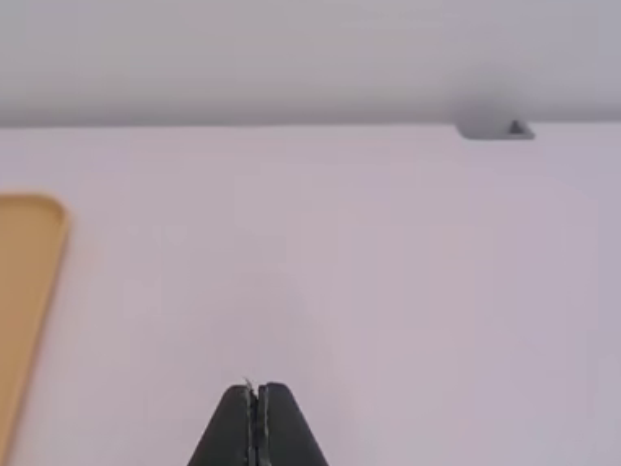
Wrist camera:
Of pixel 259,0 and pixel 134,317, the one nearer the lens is pixel 134,317.
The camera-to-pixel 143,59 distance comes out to 21.1 in.
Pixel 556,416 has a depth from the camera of 13.1 in.
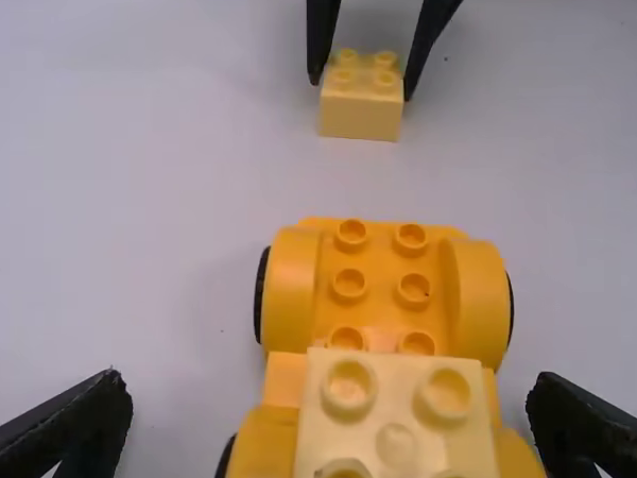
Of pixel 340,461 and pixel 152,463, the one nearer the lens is pixel 340,461.
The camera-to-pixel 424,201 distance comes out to 6.0 in.
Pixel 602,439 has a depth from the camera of 2.7 in.
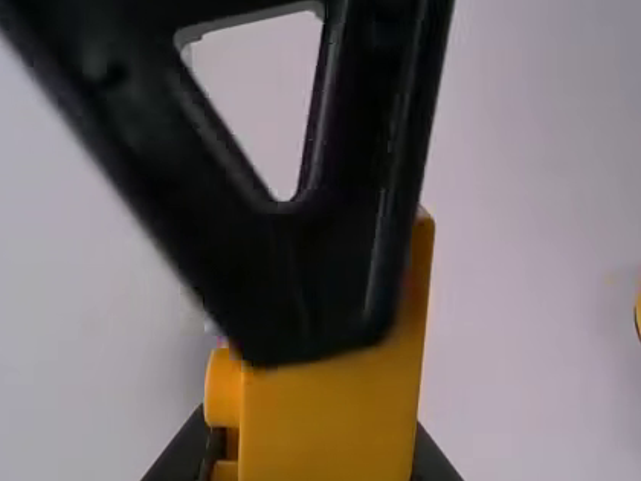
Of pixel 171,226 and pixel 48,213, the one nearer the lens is pixel 171,226.
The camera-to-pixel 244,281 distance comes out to 1.9 in.
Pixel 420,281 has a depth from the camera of 2.4 in.
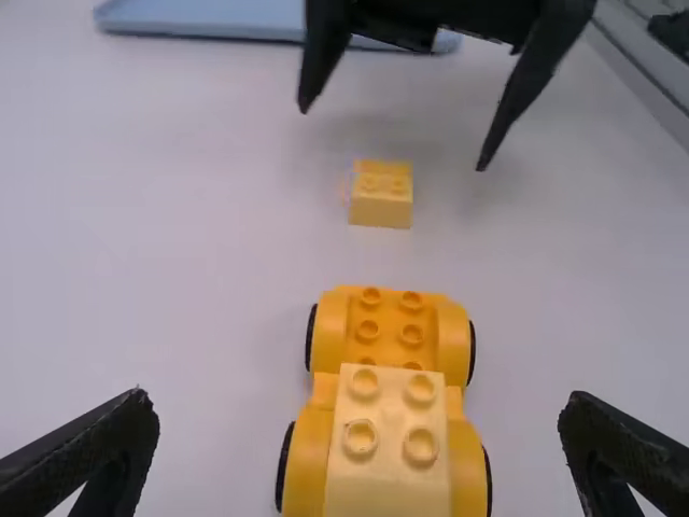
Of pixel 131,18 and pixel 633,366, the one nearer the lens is pixel 633,366.
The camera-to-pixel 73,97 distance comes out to 12.8 in.
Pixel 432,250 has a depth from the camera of 8.7 in.
